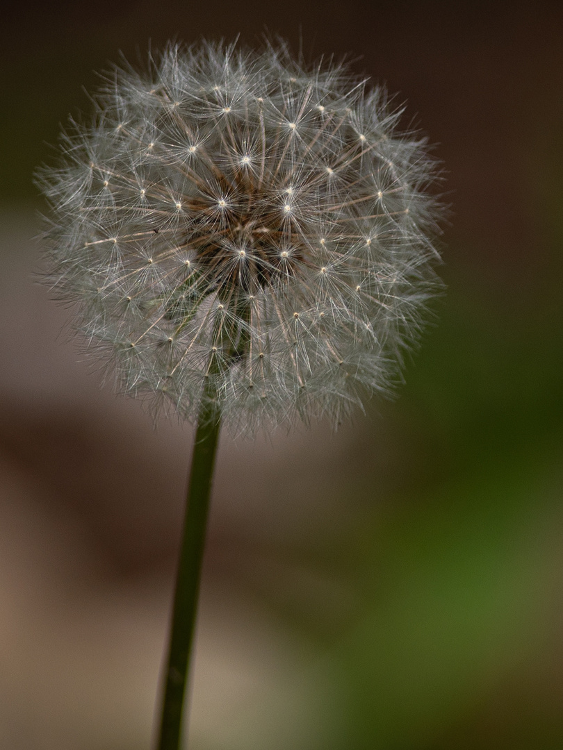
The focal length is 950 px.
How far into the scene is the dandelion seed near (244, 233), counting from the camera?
The camera is 9.8 cm from the dandelion seed near (244, 233).
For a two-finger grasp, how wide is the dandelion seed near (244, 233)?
I'd say 4.4 cm.
